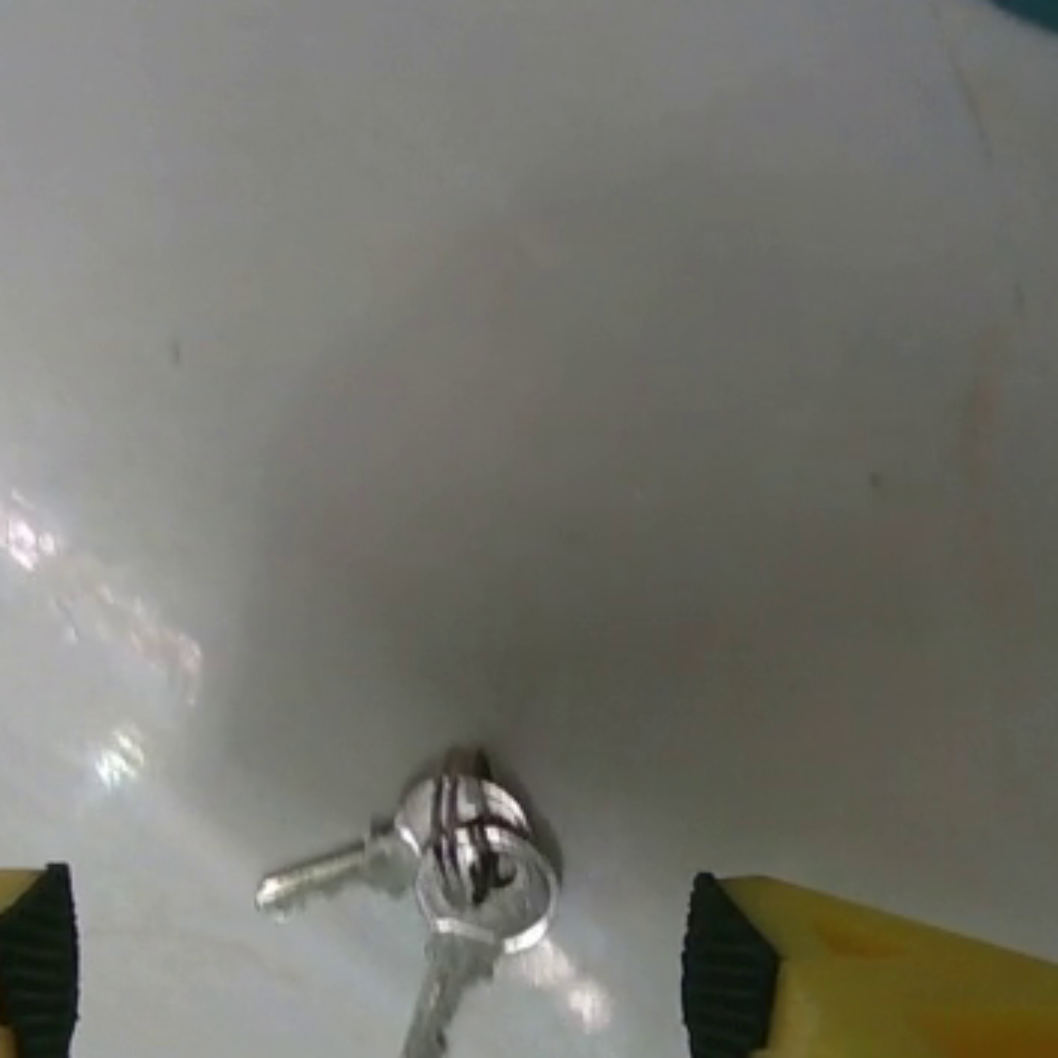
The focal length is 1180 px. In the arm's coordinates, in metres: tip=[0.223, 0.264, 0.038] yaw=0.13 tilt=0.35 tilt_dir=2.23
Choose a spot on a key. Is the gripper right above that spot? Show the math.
Key: pixel (381, 865)
Where the gripper would land: (426, 801)
Gap right in the image: about -0.005 m
Gap up in the image: about -0.007 m
Image right, in the arm's axes = (cos(yaw), sin(yaw)) = (cos(0.13), sin(0.13)) = (0.992, 0.130)
Image up, in the arm's axes = (-sin(yaw), cos(yaw)) = (-0.130, 0.992)
Move = gap right * image right + gap up * image up = -0.005 * (0.992, 0.130) + (-0.007) * (-0.130, 0.992) = (-0.004, -0.008) m
Goal = tip + move = (0.223, 0.264) + (-0.004, -0.008) = (0.219, 0.256) m
Distance to move = sqrt((-0.004)^2 + (-0.008)^2) = 0.009 m
Lined up (within 0.02 m)? 0.009 < 0.02, so yes
